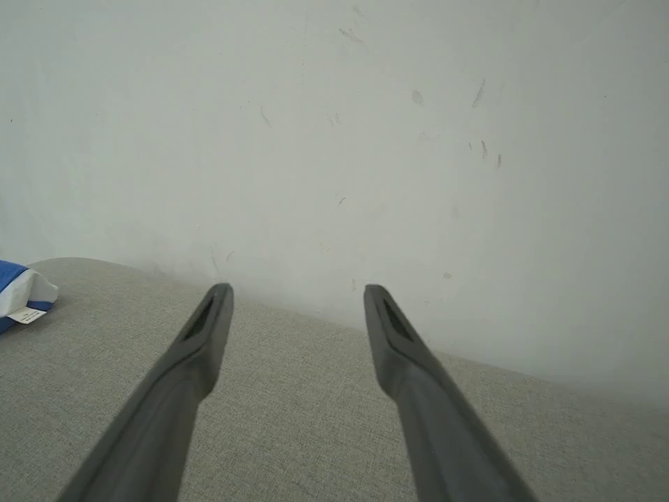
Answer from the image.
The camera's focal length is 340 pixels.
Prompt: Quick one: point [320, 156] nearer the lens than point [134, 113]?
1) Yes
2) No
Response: 1

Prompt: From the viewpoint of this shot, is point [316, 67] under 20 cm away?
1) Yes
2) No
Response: 2

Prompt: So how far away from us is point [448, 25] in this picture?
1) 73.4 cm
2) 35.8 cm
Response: 2

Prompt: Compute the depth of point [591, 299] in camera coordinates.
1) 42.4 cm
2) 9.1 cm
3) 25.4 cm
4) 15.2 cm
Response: 1

